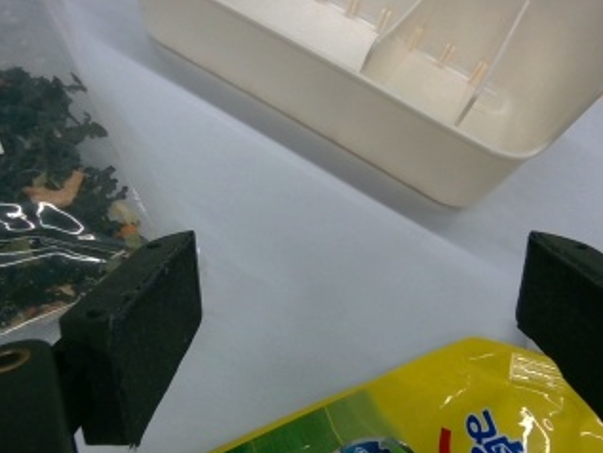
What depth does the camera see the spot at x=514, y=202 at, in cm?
The depth is 23 cm.

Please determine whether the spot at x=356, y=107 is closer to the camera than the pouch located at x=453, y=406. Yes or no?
No

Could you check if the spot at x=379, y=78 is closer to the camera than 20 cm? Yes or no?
No

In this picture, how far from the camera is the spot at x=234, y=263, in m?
It's 0.17 m away.

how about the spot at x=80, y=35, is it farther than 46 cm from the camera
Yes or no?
No

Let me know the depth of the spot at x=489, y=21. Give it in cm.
Estimated at 25 cm.

